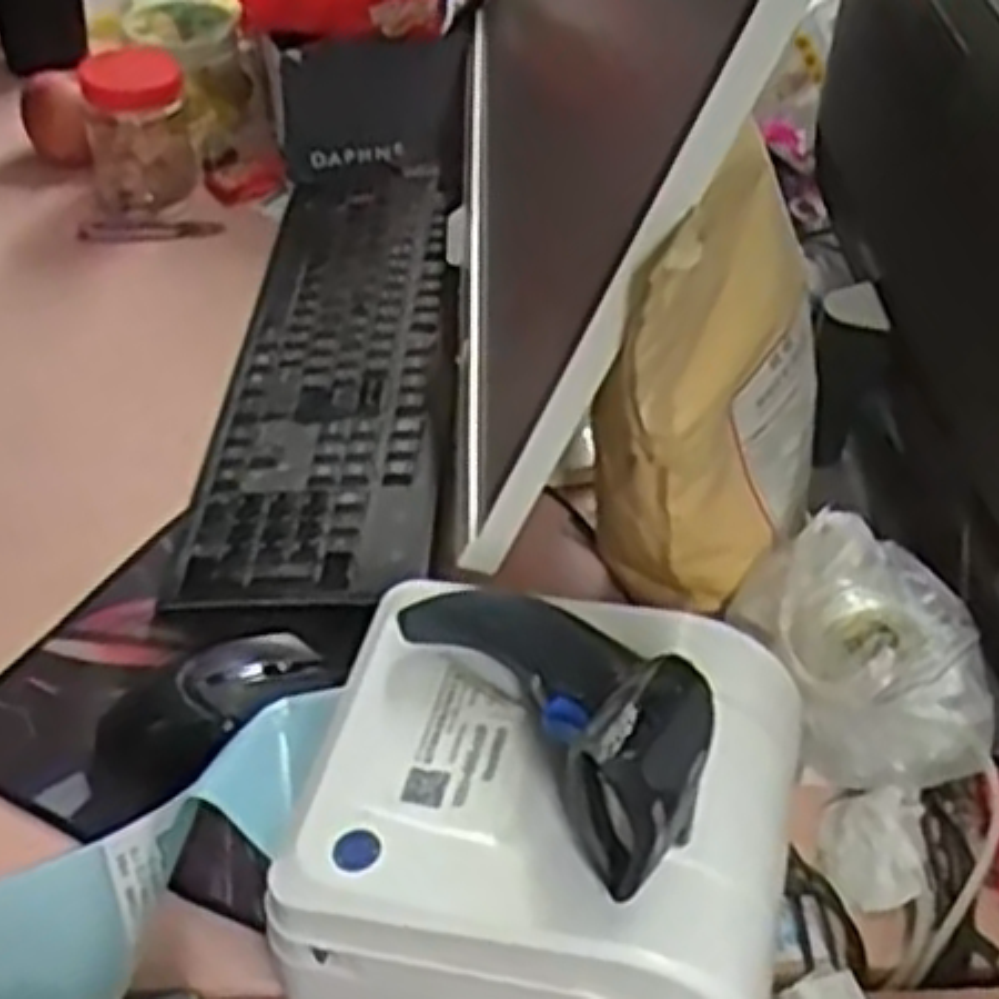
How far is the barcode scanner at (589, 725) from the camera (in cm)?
55.2
